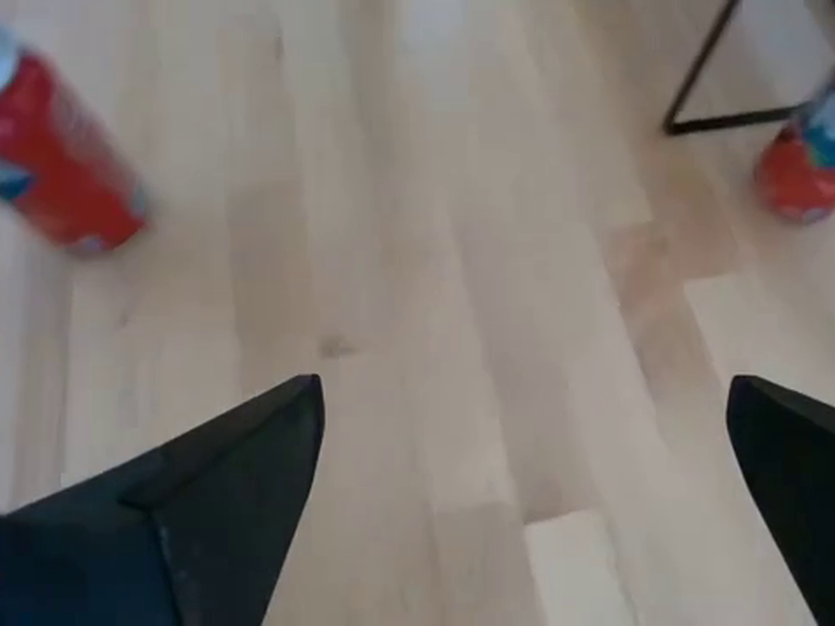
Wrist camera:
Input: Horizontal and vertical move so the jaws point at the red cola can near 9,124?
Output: Depth aside, aligning with the red cola can near 9,124 needs a move of 22cm to the left and 5cm up.
